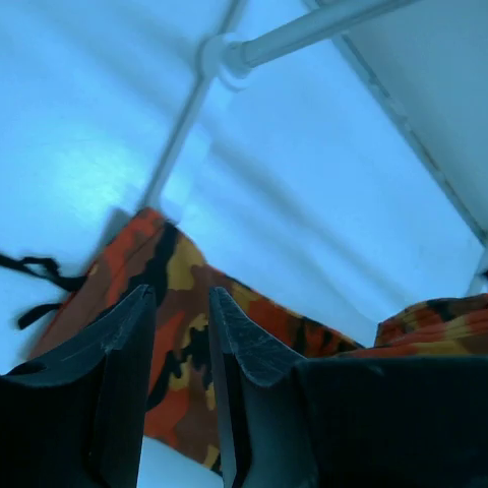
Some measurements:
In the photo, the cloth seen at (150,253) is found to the left of the gripper.
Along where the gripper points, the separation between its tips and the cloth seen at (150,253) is 15.1 cm.
